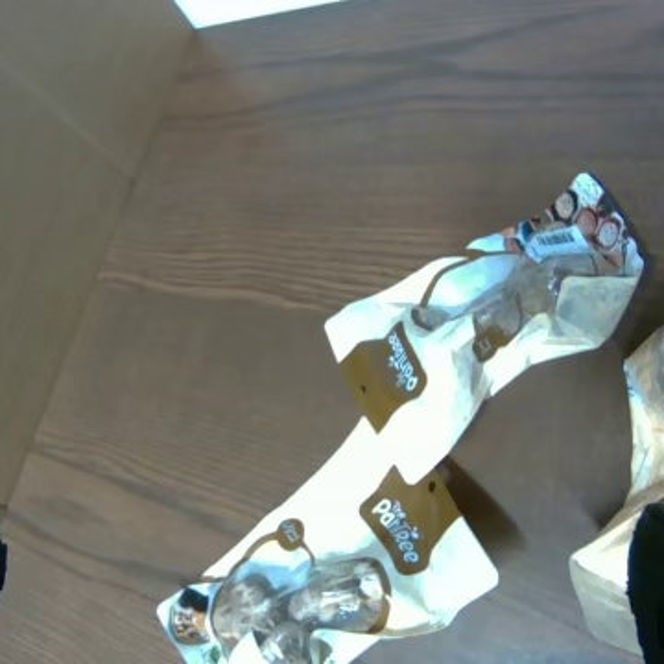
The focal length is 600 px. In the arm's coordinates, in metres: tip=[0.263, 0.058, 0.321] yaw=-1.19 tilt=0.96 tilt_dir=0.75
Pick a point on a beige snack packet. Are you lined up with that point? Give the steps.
Beige snack packet: pixel (511, 305)
Going straight down, the gripper lands at: (525, 585)
Offset right in the image ≈ 0.019 m, after correcting for the viewing angle (in raw pixels, the point is left of the landing spot)
Offset up in the image ≈ 0.173 m
Image right, in the arm's axes = (cos(yaw), sin(yaw)) = (cos(-1.19), sin(-1.19)) = (0.372, -0.928)
Image up, in the arm's axes = (-sin(yaw), cos(yaw)) = (0.928, 0.372)
Move = offset right × image right + offset up × image up = 0.019 × (0.372, -0.928) + 0.173 × (0.928, 0.372) = (0.168, 0.047) m
Target = tip + move = (0.263, 0.058) + (0.168, 0.047) = (0.431, 0.105) m
Length of the move = √(0.168² + 0.047²) = 0.174 m
Lined up (within 0.02 m)? 0.174 ≥ 0.02, so no
